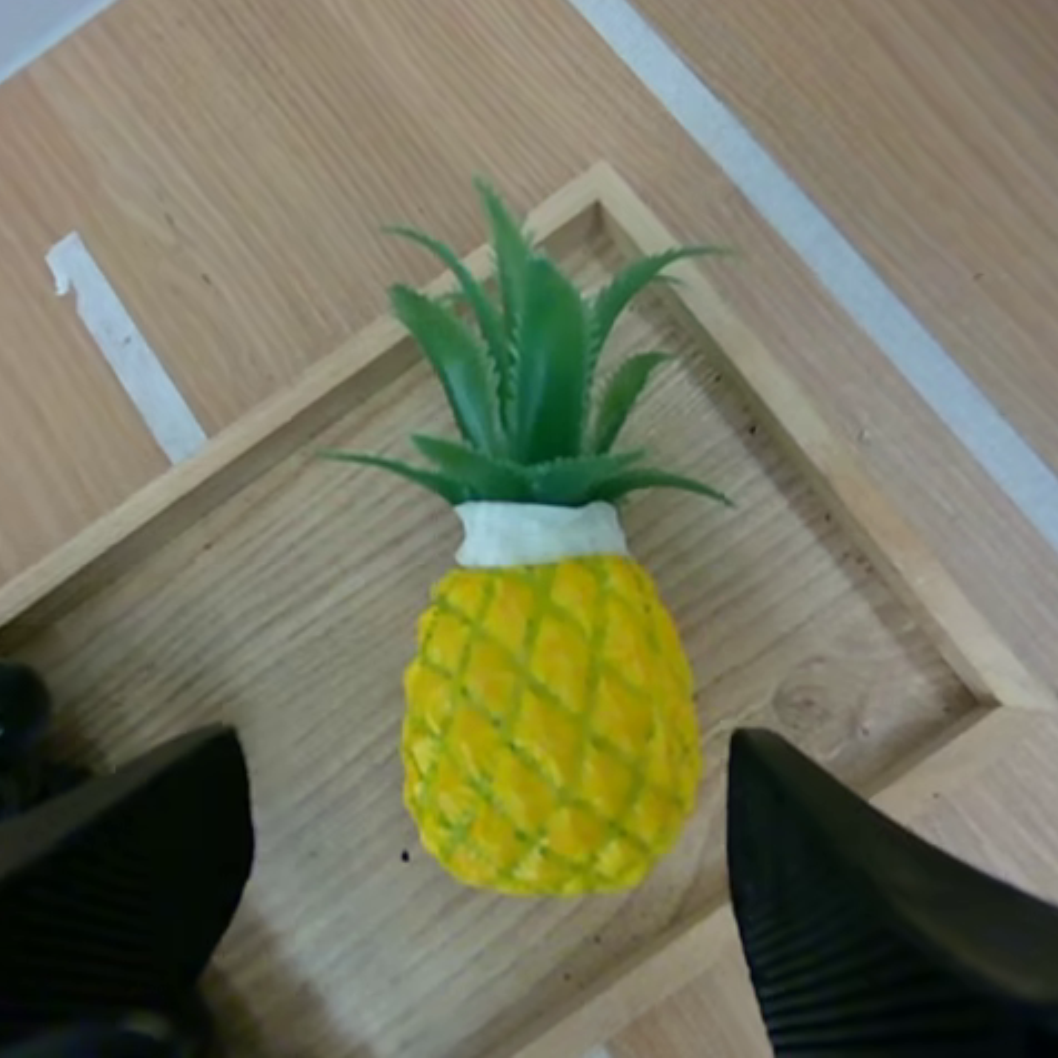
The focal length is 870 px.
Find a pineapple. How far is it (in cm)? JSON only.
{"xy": [550, 747], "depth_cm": 14.4}
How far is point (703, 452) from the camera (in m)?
0.209
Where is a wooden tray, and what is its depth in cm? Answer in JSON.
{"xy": [250, 592], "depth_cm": 21.6}
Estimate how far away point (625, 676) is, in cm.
15.0
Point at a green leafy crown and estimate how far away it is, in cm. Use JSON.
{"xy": [516, 367], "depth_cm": 15.5}
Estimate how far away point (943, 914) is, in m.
0.067
